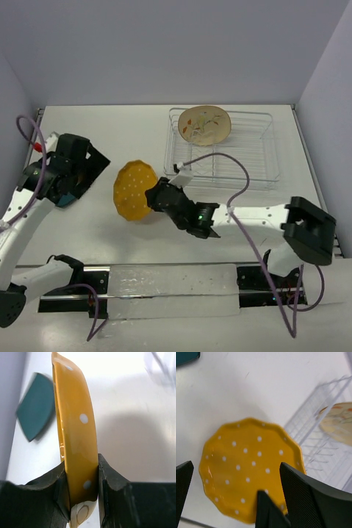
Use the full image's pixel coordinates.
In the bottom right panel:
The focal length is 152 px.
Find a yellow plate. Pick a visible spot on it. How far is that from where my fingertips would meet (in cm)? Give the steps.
Where the fingertips would meet: at (235, 464), depth ≈ 14.9 cm
Yellow plate: at (250, 468), depth ≈ 28.4 cm
Ahead = object depth - fingertip depth = 28.4 - 14.9 = 13.5 cm
Right of the fingertips ≈ 2.3 cm
Down from the fingertips ≈ 2.4 cm
Straight-line distance = √(ahead² + right² + down²) = √(13.5² + 2.3² + 2.4²) = 13.9 cm
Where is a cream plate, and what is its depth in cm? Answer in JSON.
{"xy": [346, 424], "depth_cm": 47.3}
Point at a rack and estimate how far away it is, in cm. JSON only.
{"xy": [320, 429], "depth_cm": 53.1}
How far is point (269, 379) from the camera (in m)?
0.390
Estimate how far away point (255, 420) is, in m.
0.271
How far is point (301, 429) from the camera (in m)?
0.489
